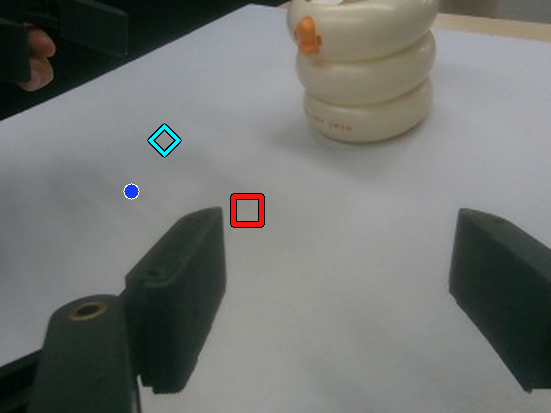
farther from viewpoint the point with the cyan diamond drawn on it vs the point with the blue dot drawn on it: The point with the cyan diamond drawn on it
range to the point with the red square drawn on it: 25.9 cm
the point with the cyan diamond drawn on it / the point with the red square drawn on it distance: 13.8 cm
